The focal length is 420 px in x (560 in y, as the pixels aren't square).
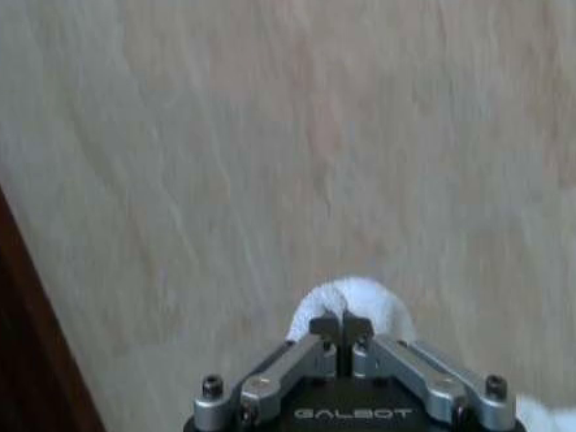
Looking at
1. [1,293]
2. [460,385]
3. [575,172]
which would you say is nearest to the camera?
[460,385]

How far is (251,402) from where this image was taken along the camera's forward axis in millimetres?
132

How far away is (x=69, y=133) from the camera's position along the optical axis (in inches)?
14.34

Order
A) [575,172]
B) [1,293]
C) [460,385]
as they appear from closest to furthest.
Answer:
[460,385] < [575,172] < [1,293]

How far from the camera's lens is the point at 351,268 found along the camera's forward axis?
360 millimetres

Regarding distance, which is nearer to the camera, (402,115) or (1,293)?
(402,115)

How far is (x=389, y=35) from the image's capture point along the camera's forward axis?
1.036ft

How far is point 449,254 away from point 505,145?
8.2cm

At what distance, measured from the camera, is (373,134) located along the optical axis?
33.5cm

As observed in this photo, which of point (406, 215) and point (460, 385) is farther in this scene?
point (406, 215)

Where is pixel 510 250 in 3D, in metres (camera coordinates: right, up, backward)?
(0.189, -0.022, -0.341)

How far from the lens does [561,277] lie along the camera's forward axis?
0.340m

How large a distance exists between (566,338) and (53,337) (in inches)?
18.21

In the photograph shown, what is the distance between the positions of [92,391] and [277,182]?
0.243m

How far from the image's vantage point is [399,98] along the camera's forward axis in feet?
1.068

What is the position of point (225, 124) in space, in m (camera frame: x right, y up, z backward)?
(-0.051, 0.057, -0.348)

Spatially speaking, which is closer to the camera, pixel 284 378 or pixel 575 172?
pixel 284 378

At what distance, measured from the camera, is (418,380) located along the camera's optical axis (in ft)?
0.465

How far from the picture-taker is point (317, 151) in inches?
13.51

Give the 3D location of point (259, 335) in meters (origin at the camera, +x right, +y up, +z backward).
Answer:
(-0.026, -0.081, -0.386)

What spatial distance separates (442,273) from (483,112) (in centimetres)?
10.7

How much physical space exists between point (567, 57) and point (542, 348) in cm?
18.7

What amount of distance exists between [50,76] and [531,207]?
0.409 metres
